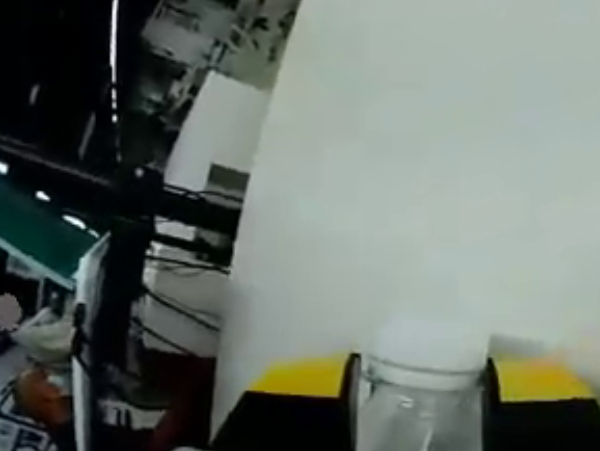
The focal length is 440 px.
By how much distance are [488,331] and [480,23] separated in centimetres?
13.3

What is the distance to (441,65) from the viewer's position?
191 mm

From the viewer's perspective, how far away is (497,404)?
8.3 centimetres

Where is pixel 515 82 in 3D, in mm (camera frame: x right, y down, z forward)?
(79, -53, 141)

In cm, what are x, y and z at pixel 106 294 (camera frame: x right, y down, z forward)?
(-18.1, 6.6, 37.5)

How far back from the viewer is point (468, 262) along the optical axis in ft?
0.48

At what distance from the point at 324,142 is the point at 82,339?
10.24 inches

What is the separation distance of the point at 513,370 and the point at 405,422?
0.104 ft

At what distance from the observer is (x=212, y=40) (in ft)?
16.32

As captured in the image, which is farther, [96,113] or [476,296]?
[96,113]

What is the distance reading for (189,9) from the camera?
15.985 ft

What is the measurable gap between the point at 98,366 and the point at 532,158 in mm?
378

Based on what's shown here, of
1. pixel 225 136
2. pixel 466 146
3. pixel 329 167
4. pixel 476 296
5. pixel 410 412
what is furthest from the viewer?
pixel 225 136

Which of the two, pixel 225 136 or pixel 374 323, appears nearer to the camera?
pixel 374 323

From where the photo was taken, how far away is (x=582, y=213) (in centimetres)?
10.6

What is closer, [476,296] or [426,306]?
[476,296]

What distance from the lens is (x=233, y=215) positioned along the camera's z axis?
22.11 inches

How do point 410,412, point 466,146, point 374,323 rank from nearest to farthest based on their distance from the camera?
point 410,412, point 466,146, point 374,323

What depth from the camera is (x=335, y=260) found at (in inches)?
9.75

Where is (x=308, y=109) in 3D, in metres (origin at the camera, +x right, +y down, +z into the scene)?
(0.005, -0.097, 0.360)

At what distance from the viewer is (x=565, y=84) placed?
0.12 m

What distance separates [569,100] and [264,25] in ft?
15.56

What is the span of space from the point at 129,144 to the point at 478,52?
17.866ft
